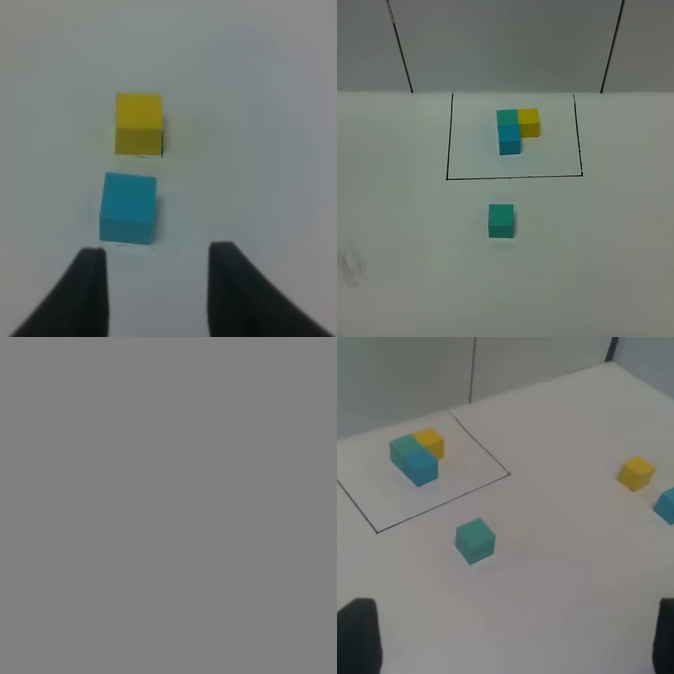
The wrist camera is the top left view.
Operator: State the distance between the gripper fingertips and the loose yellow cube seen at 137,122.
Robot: 11.7 in
